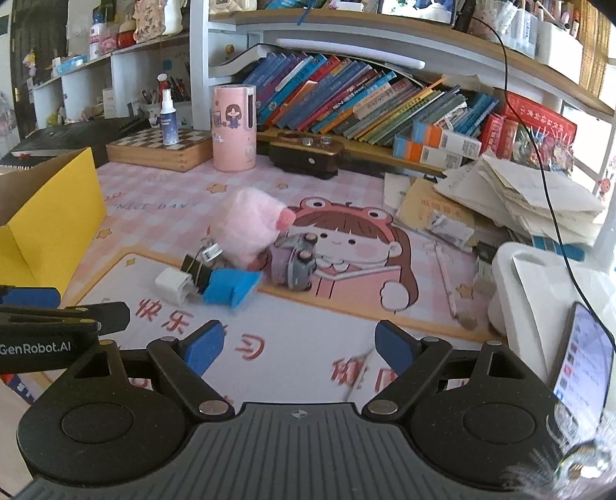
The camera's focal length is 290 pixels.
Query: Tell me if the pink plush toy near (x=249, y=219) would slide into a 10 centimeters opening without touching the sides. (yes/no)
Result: Yes
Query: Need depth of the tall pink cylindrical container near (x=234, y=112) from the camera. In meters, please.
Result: 0.45 meters
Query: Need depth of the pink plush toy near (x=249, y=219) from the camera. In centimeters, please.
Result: 27 centimeters
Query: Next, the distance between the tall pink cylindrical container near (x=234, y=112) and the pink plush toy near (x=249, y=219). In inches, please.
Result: 11 inches
